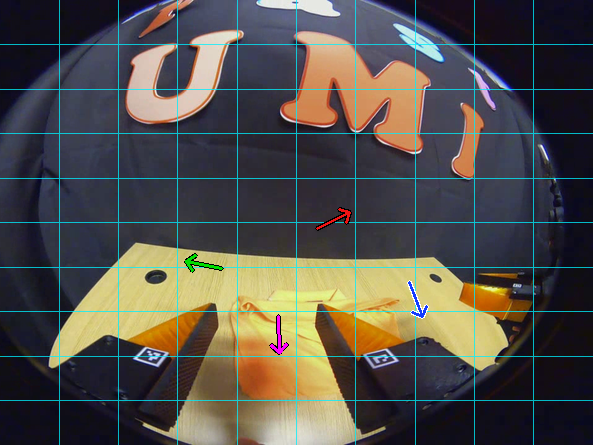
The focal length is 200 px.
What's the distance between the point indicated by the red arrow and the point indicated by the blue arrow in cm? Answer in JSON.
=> {"answer_cm": 36.3}
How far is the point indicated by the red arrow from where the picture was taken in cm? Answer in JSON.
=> {"answer_cm": 48.9}
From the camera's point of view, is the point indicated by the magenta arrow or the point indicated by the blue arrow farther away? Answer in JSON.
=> {"answer": "point indicated by the blue arrow"}
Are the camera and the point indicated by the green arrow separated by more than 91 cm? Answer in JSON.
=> {"answer": false}
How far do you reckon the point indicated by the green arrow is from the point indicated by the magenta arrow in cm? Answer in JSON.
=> {"answer_cm": 34.2}
